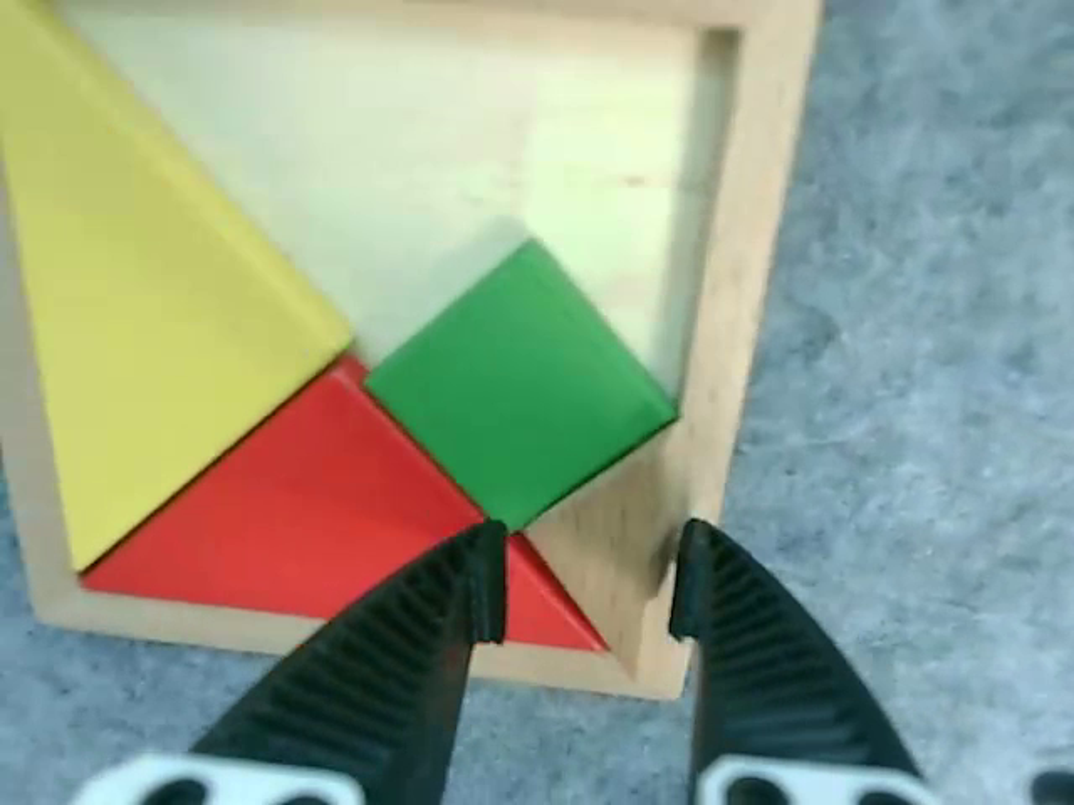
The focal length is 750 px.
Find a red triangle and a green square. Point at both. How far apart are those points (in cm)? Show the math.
Red triangle: at (319, 503), depth ≈ 12.6 cm
Green square: at (519, 383), depth ≈ 11.5 cm
Gap in the image plane ≈ 3.9 cm
Depth gap = 12.6 − 11.5 = 1.1 cm
Distance = √(gap in the image plane² + depth gap²) = √(3.9² + 1.1²) = 4.1 cm
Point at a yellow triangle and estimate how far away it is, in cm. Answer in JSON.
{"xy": [151, 319], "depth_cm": 11.5}
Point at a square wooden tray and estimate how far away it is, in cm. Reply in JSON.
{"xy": [759, 252], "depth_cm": 10.9}
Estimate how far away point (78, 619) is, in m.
0.139
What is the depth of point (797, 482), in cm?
13.0
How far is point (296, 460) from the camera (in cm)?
12.4
